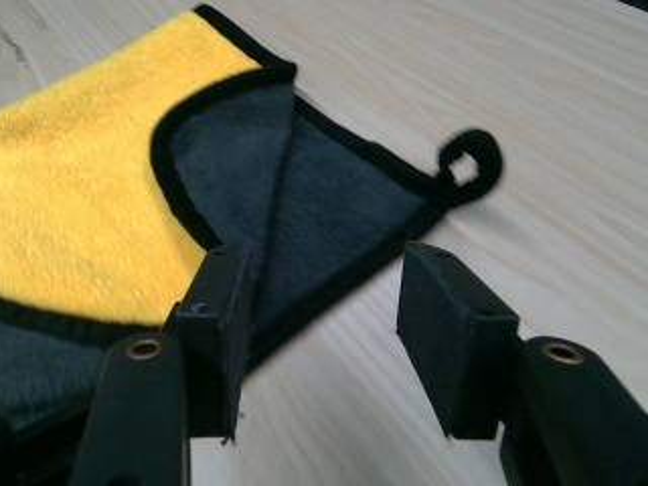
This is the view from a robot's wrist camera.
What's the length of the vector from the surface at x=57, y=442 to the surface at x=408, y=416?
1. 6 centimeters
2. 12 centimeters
2. 12 centimeters
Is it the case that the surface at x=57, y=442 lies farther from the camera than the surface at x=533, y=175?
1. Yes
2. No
2. No
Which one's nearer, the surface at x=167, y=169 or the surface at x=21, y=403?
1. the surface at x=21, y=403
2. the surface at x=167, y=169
1. the surface at x=21, y=403
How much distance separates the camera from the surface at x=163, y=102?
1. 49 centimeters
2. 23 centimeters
2. 23 centimeters
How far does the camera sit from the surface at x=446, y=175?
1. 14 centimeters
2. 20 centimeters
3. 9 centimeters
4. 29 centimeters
2. 20 centimeters
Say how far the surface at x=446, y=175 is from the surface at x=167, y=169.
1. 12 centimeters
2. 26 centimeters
1. 12 centimeters
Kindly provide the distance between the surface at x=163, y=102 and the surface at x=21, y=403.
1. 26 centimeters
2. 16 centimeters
2. 16 centimeters
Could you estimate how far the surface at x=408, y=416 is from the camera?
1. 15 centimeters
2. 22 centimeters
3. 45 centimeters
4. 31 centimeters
1. 15 centimeters
